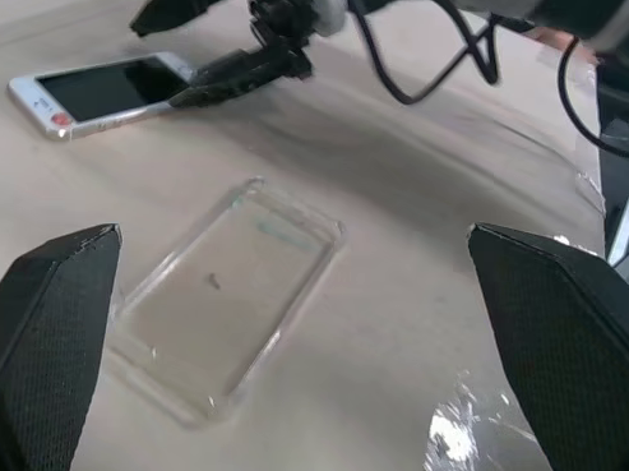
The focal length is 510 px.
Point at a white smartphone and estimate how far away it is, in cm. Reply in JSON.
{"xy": [74, 102], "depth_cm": 28.6}
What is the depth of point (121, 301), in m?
0.20
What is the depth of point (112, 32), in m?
0.36
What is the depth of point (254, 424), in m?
0.17
